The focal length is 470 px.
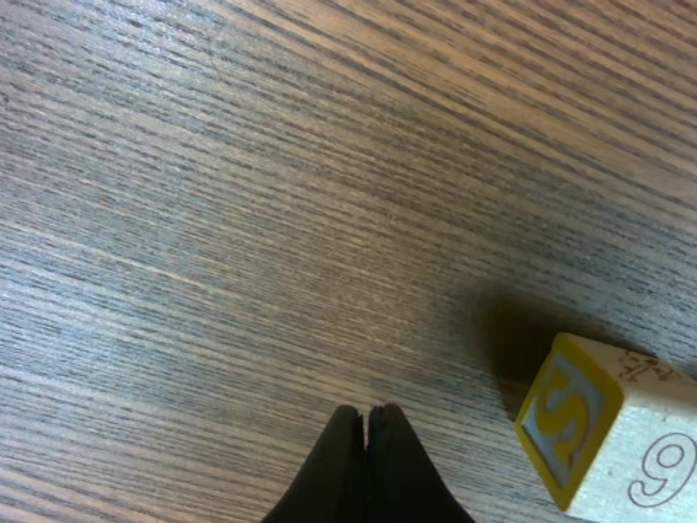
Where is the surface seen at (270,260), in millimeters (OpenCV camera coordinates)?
(-17, 0, 108)

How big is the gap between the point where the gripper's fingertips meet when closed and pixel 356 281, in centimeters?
3.3

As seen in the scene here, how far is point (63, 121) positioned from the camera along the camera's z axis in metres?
0.101

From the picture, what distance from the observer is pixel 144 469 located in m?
0.123

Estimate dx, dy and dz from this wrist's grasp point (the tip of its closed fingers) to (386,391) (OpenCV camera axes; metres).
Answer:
(0.006, -0.002, 0.022)

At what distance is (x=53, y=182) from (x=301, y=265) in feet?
0.183

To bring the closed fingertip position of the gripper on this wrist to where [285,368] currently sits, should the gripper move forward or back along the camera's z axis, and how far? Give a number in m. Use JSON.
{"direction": "forward", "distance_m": 0.021}

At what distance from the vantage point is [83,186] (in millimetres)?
104

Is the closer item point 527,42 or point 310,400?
point 527,42

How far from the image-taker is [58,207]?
4.15 inches

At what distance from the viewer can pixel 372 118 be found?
100mm

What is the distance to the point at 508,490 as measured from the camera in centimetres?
12.5

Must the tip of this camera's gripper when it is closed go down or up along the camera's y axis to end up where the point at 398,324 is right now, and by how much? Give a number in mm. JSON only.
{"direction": "up", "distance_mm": 19}

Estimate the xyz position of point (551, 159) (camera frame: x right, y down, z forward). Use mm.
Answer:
(45, -23, 102)

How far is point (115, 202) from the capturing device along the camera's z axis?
105 mm

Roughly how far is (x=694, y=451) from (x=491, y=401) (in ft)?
0.144

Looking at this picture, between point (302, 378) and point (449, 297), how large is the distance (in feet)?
0.134

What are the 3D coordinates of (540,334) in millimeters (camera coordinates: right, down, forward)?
(47, 18, 113)

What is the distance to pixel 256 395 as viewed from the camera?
0.118m

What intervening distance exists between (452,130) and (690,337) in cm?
8.1

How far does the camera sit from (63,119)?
0.101 meters

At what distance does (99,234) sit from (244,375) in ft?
0.151

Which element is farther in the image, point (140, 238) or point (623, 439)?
point (140, 238)

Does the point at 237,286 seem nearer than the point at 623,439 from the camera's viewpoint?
No

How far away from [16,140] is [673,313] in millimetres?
155
